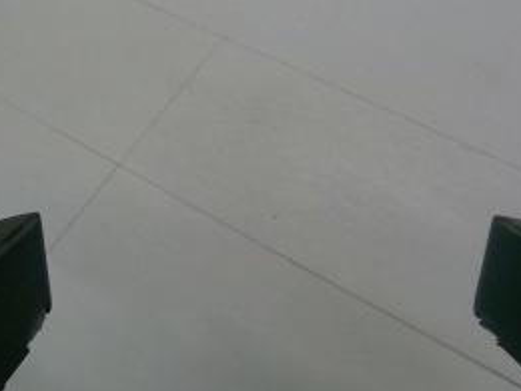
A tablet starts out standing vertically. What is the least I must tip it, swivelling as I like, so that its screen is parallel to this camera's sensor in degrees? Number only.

64

